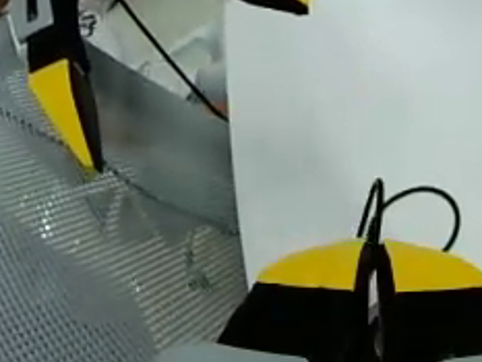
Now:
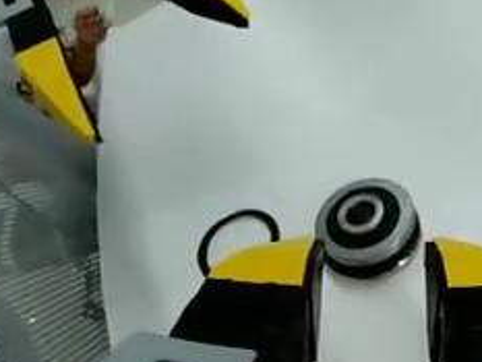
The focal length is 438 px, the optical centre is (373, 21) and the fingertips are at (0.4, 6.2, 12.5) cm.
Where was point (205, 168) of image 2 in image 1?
[315, 151]
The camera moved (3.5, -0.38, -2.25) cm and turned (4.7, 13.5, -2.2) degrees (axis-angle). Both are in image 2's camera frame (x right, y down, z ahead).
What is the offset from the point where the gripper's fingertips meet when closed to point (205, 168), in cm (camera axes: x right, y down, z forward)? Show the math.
Same point in image 1: (315, 151)
Lens distortion: too large to triangulate
Depth by eye ≈ 24.1 cm
Right of the camera ≈ -10.2 cm
Down from the camera ≈ 8.9 cm
From the fingertips = (right, down, depth) - fingertips = (-10.2, 8.9, 24.1) - (0.4, 6.2, 12.5) = (-10.6, 2.7, 11.6) cm
If I closed now, would that point be between the fingertips? no
